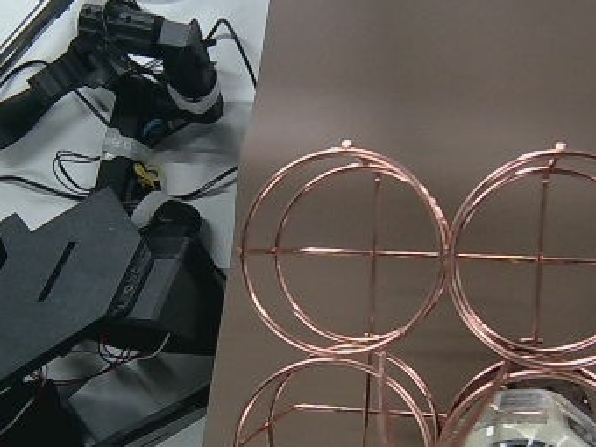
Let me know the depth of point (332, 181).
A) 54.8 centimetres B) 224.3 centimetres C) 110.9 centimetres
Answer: A)
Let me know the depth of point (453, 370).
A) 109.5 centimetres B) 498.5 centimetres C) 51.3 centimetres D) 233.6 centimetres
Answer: C)
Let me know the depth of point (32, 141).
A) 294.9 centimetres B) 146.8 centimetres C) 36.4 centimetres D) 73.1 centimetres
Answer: D)
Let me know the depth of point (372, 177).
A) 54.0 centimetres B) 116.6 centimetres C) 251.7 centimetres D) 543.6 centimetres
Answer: A)
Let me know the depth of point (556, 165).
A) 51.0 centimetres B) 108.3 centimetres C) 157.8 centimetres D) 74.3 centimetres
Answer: A)
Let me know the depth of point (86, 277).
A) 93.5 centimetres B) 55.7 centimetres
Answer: B)
